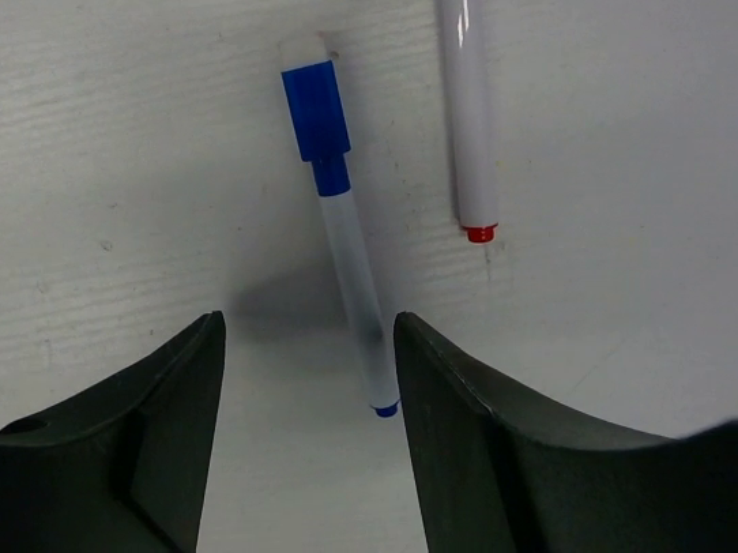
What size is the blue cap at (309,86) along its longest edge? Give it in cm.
approximately 3.3 cm

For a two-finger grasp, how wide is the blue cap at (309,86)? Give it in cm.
approximately 1.3 cm

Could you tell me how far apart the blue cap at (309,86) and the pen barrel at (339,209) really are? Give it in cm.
approximately 3.3 cm

